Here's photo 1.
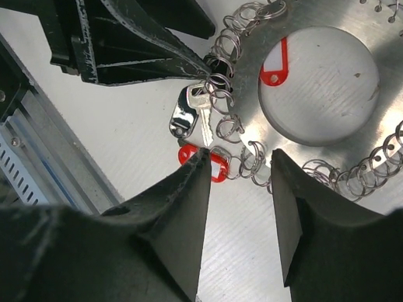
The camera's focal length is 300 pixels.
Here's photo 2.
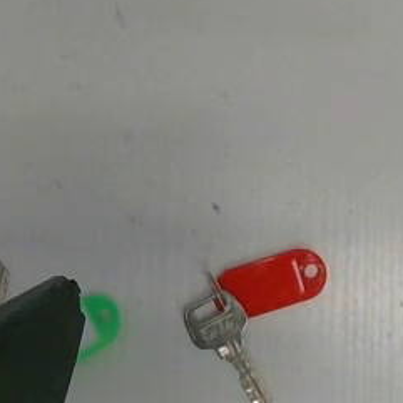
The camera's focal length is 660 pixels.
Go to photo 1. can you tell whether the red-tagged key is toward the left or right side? right
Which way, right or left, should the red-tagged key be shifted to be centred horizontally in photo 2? left
